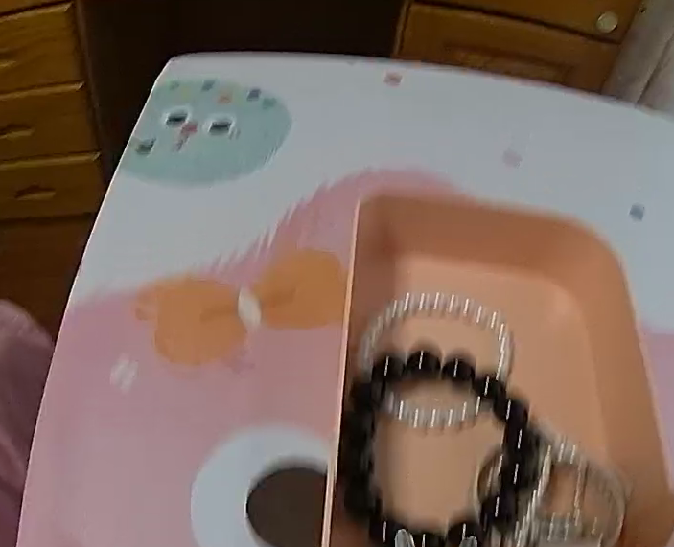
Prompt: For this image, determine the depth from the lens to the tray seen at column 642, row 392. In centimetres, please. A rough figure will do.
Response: about 22 cm

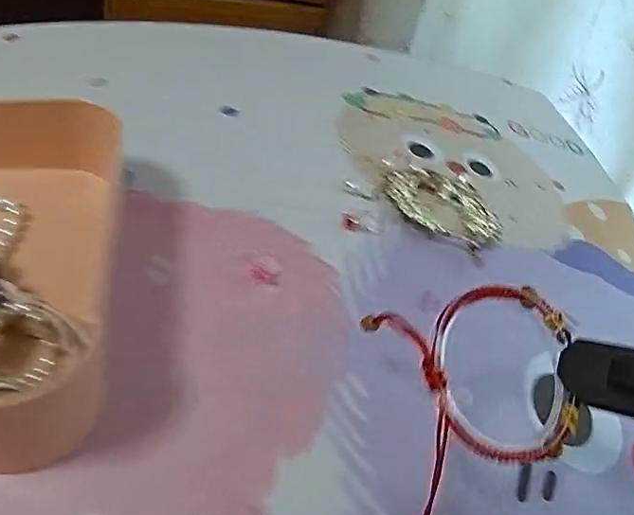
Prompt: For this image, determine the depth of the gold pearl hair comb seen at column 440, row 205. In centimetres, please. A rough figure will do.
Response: about 35 cm

